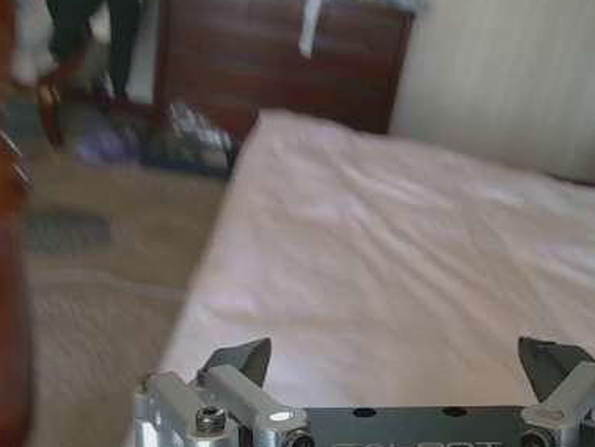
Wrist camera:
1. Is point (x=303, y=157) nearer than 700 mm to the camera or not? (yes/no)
No
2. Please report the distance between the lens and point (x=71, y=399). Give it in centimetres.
Approx. 148.4 cm
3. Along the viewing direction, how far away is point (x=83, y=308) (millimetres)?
Approx. 1814 mm
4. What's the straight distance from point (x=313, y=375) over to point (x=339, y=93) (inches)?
Approx. 97.6 in
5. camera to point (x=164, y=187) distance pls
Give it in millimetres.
Approx. 2690 mm
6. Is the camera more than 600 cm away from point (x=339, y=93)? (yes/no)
No
